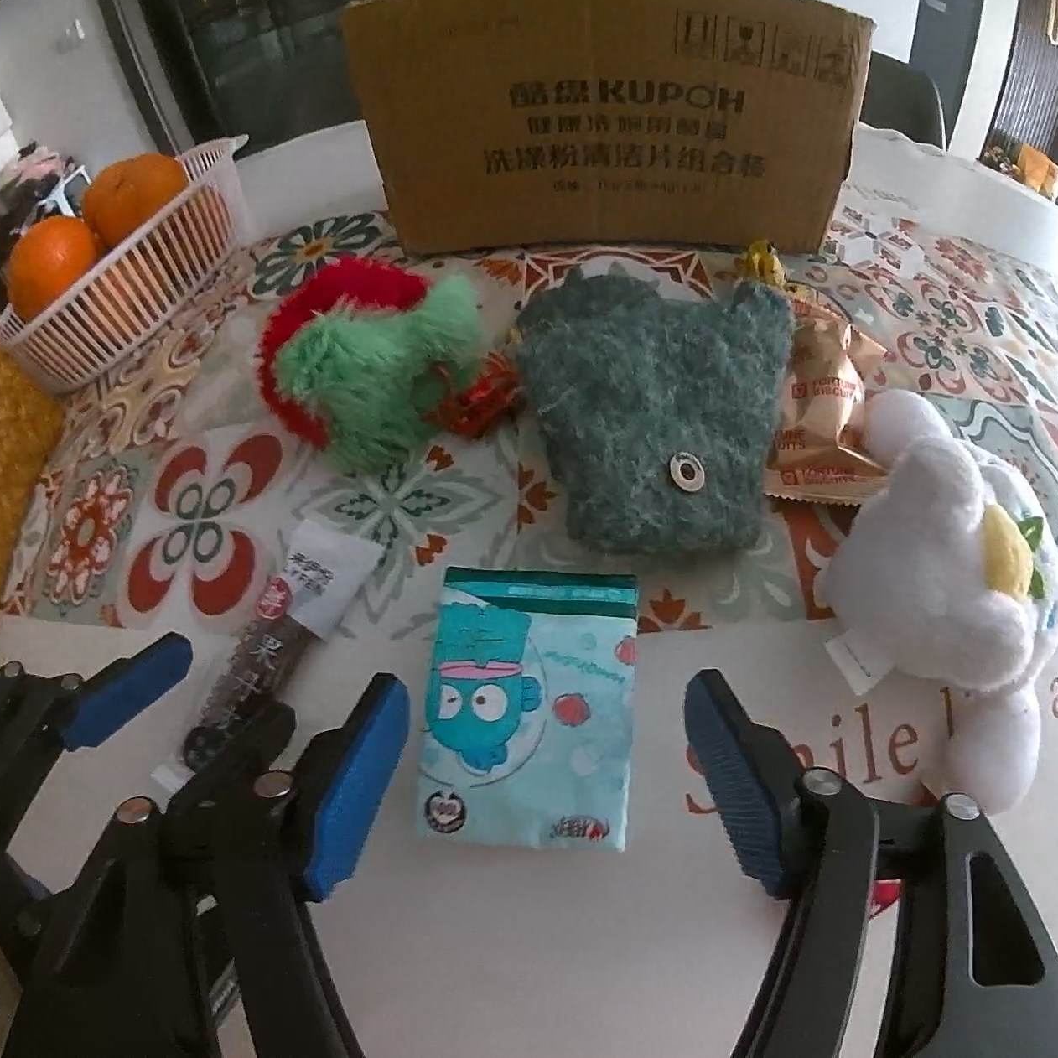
**Question:** Determine the vector, in millimeters, from the camera's origin to the white flower plush, with components along x right, y forward, z up.
**Answer:** [95, 94, -6]

**Question:** What are the coordinates, in millimeters, of the grey-green furry mitt in a camera-centered frame with axes x right, y forward, z up?
**Answer:** [24, 136, 46]

**Question:** Determine the 3D coordinates of the teal tissue pack in the camera frame, defined as x right, y forward, z up, and express them in millimeters.
**Answer:** [-4, 114, -48]

